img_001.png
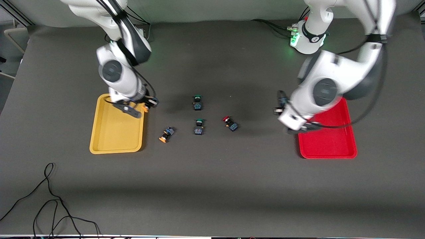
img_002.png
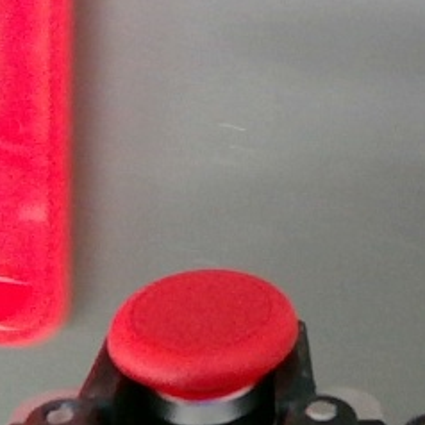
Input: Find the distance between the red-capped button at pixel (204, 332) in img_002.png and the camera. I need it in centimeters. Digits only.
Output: 13.4
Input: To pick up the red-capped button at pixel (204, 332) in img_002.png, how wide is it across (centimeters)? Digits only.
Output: 3.8
